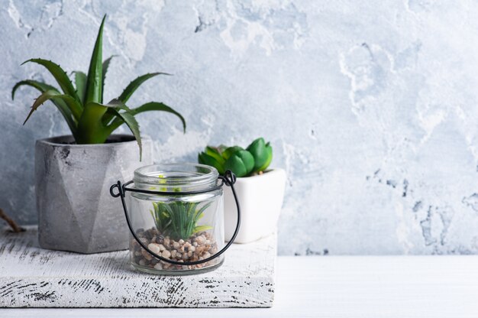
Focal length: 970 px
distance camera the aloe plant near [91, 99]
82.8 cm.

distance camera the white ceramic pot near [255, 206]
84.8 cm.

distance camera the black wire handle near [224, 179]
81.0 cm.

distance camera the concrete geometric pot near [84, 191]
81.4 cm.

distance camera the glass jar
77.9 cm.

distance camera the green aloe leaf near [95, 70]
82.6 cm.

